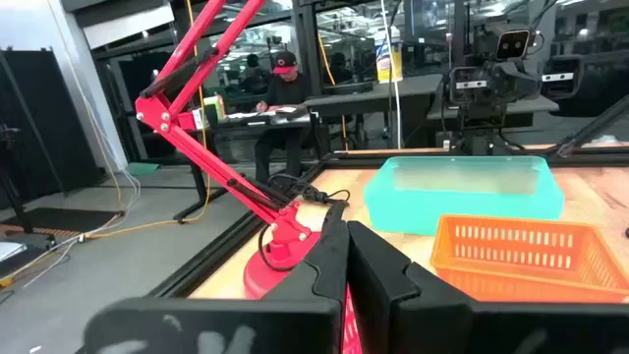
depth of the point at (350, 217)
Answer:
Maybe 54.9 cm.
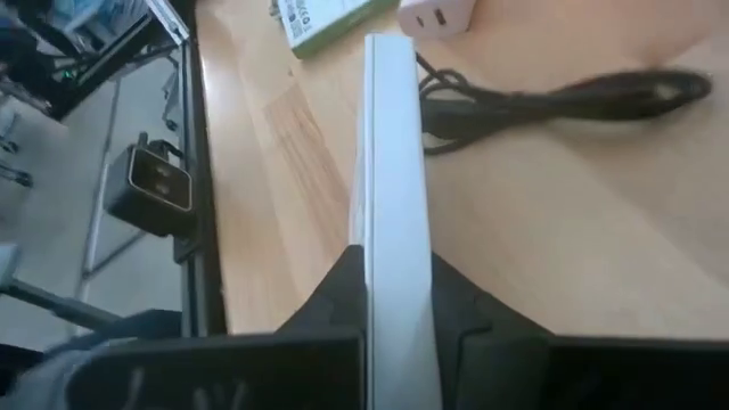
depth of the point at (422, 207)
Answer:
Maybe 8.6 cm.
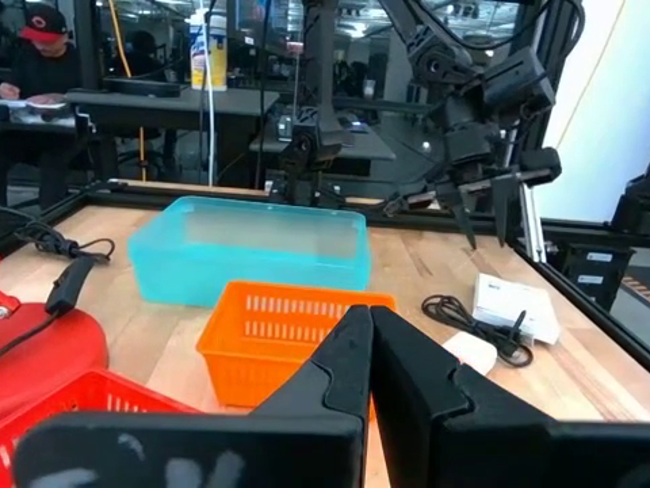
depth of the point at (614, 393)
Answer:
Maybe 39.5 cm.
